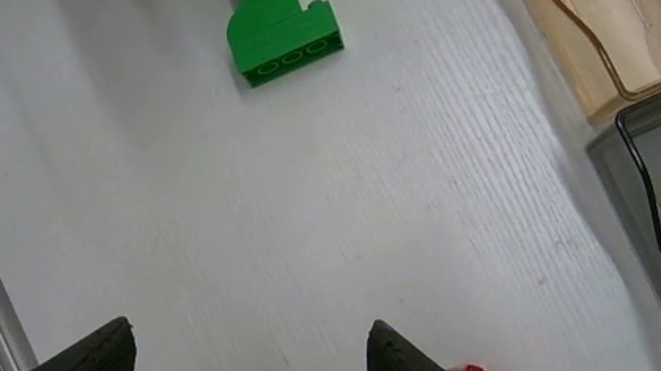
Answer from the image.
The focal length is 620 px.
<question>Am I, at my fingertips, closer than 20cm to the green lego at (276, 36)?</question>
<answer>No</answer>
